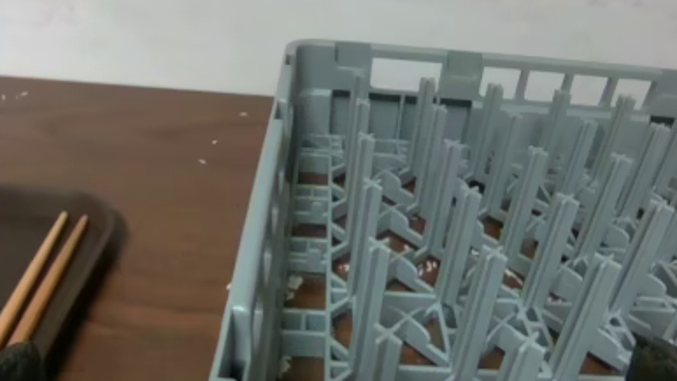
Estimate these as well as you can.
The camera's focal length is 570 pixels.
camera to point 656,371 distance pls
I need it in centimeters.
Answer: 8.4 cm
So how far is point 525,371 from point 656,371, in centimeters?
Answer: 14.9 cm
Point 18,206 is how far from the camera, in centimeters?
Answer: 39.6 cm
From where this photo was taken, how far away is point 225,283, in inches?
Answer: 14.0 in
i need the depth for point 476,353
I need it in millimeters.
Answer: 282 mm
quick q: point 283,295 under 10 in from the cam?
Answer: No
